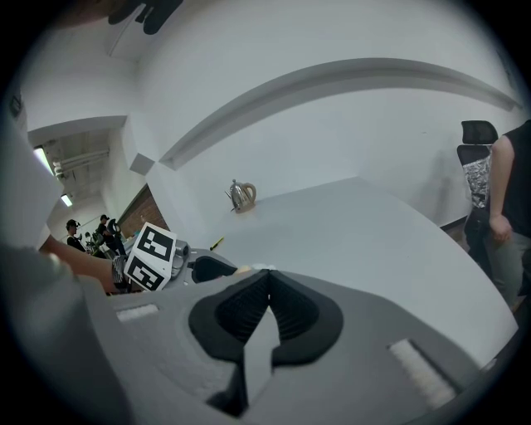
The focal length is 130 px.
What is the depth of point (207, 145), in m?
0.924
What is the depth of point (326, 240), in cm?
33.3
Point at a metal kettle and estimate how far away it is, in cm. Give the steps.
Pixel: (242, 199)
Edge pixels: (232, 199), (254, 187)
Apparent size = √((254 - 232)² + (199 - 187)²) = 25 px
Actual size ≈ 17.7 cm
Depth = focal length · actual size / apparent size = 130 · 17.7 / 25 = 92.0 cm
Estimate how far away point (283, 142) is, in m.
0.784
